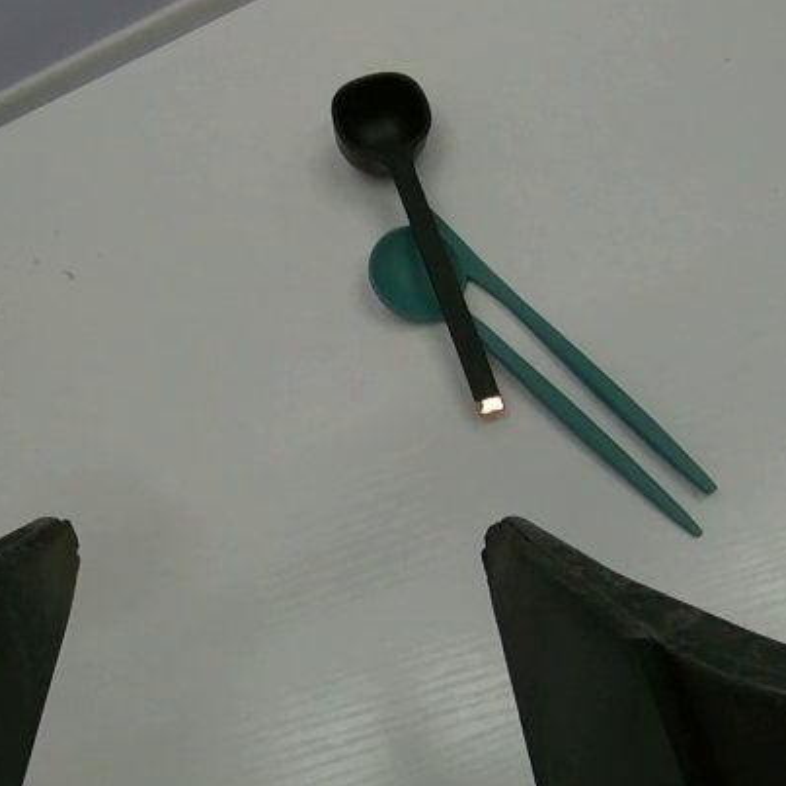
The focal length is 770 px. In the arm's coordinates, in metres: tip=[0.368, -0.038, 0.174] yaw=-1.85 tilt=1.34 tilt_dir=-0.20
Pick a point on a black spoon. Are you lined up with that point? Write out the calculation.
Black spoon: pixel (381, 112)
Where the gripper would land if lowered vertically: (421, 656)
Offset right in the picture ≈ 0.003 m
Offset up in the picture ≈ 0.247 m
Picture right, in the arm's axes = (cos(yaw), sin(yaw)) = (cos(-1.85), sin(-1.85)) = (-0.276, -0.961)
Picture up, in the arm's axes = (-sin(yaw), cos(yaw)) = (0.961, -0.276)
Move = offset right × picture right + offset up × picture up = 0.003 × (-0.276, -0.961) + 0.247 × (0.961, -0.276) = (0.237, -0.071) m
New position = tip + move = (0.368, -0.038) + (0.237, -0.071) = (0.605, -0.109) m
Length of the move = √(0.237² + (-0.071)²) = 0.247 m
Lined up (within 0.02 m)? 0.247 ≥ 0.02, so no
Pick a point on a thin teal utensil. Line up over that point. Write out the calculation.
Thin teal utensil: pixel (588, 373)
Where the gripper would land if lowered vertically: (421, 656)
Offset right in the picture ≈ 0.075 m
Offset up in the picture ≈ 0.106 m
Picture right, in the arm's axes = (cos(yaw), sin(yaw)) = (cos(-1.85), sin(-1.85)) = (-0.276, -0.961)
Picture up, in the arm's axes = (-sin(yaw), cos(yaw)) = (0.961, -0.276)
Move = offset right × picture right + offset up × picture up = 0.075 × (-0.276, -0.961) + 0.106 × (0.961, -0.276) = (0.081, -0.101) m
New position = tip + move = (0.368, -0.038) + (0.081, -0.101) = (0.449, -0.139) m
Length of the move = √(0.081² + (-0.101)²) = 0.129 m
Lined up before moving (within 0.02 m)? 0.129 ≥ 0.02, so no
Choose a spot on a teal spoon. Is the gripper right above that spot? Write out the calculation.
Teal spoon: pixel (398, 275)
Where the gripper would land if lowered vertically: (421, 656)
Offset right in the picture ≈ 0.004 m
Offset up in the picture ≈ 0.160 m
Picture right, in the arm's axes = (cos(yaw), sin(yaw)) = (cos(-1.85), sin(-1.85)) = (-0.276, -0.961)
Picture up, in the arm's axes = (-sin(yaw), cos(yaw)) = (0.961, -0.276)
Move = offset right × picture right + offset up × picture up = 0.004 × (-0.276, -0.961) + 0.160 × (0.961, -0.276) = (0.153, -0.048) m
New position = tip + move = (0.368, -0.038) + (0.153, -0.048) = (0.521, -0.086) m
Length of the move = √(0.153² + (-0.048)²) = 0.160 m
Lined up (within 0.02 m)? 0.160 ≥ 0.02, so no
